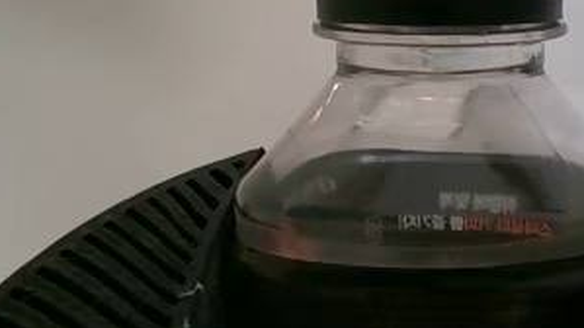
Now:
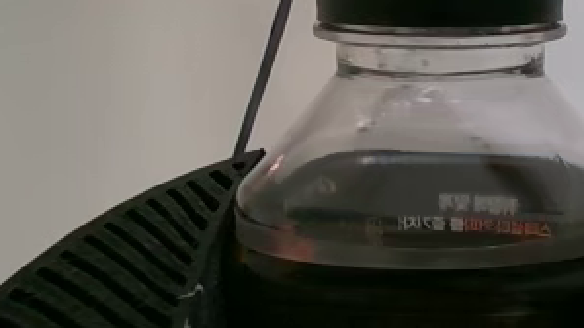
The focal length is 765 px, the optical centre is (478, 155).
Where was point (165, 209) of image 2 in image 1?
on the gripper
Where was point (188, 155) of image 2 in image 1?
hidden
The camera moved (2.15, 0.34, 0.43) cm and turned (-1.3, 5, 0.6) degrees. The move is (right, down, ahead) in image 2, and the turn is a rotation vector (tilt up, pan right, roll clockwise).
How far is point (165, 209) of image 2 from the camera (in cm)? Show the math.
Match in image 1: it moves with the camera, so can't triangulate
Estimated depth ≈ 11.0 cm
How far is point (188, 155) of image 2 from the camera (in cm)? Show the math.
Match in image 1: hidden, so can't triangulate
Estimated depth ≈ 53.1 cm
